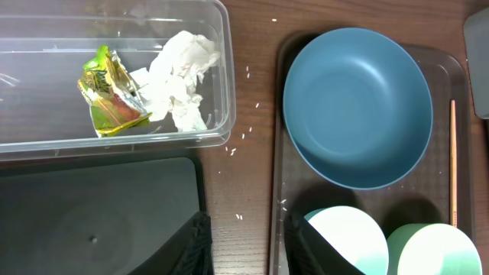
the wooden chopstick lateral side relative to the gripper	right
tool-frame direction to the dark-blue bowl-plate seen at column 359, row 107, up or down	down
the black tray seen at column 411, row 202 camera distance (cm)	35
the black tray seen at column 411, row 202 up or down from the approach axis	down
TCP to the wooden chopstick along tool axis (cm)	29
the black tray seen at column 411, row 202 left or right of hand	right
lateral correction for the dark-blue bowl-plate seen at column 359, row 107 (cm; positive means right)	16
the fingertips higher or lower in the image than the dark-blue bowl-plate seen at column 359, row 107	lower
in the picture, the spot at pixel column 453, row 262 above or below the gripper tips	below
